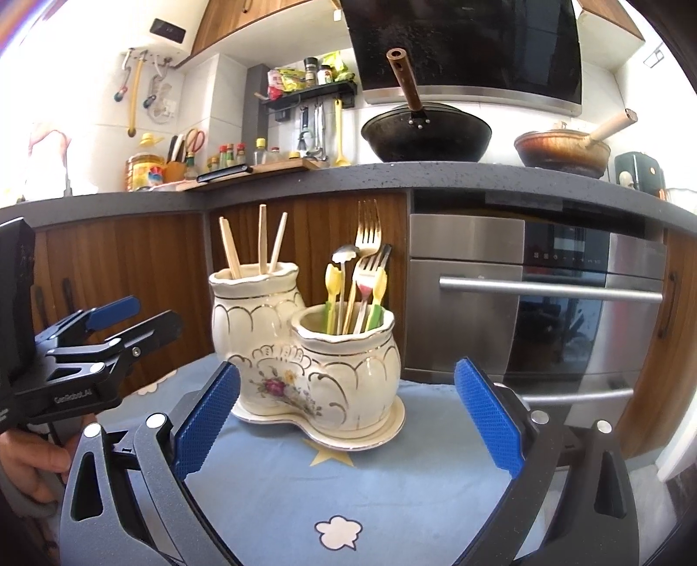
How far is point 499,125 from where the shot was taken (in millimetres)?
762

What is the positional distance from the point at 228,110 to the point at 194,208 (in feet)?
2.44

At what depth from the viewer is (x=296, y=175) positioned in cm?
44.8

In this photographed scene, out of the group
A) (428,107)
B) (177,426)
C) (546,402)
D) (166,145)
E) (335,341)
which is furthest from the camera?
(166,145)

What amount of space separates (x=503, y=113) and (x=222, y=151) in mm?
1077

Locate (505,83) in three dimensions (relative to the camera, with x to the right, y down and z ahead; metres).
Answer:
(0.570, -0.743, 0.633)

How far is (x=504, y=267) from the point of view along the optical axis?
1.290ft

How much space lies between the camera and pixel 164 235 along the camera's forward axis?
46.9 cm

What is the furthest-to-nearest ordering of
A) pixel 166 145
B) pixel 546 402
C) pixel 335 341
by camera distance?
1. pixel 166 145
2. pixel 546 402
3. pixel 335 341

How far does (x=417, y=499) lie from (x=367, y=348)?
4.94 inches

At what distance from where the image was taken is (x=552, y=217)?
0.38 meters

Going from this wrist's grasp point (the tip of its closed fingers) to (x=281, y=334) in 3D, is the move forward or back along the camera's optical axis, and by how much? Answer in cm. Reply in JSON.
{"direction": "forward", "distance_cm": 7.5}

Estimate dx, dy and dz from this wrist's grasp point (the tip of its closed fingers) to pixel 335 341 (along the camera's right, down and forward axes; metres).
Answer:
(-0.010, -0.001, 0.045)

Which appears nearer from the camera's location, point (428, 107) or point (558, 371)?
point (558, 371)

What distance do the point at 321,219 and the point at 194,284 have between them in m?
0.35

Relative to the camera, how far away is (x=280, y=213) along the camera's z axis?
507 mm

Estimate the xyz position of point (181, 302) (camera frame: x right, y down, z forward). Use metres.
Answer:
(-0.383, 0.034, 0.527)

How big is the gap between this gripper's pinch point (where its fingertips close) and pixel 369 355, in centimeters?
5.6

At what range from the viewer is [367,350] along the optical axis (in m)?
0.18

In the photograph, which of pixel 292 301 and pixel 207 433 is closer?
pixel 207 433

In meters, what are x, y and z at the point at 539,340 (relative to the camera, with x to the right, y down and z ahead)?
(0.348, 0.097, 0.395)

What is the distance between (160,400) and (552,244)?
0.61 metres

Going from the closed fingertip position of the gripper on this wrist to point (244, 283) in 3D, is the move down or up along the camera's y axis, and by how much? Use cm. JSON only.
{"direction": "up", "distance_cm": 4.0}

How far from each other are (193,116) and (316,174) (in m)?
0.92

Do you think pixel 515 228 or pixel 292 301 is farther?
pixel 515 228

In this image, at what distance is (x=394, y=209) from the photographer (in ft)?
1.43

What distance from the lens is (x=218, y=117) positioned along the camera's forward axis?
0.87 metres
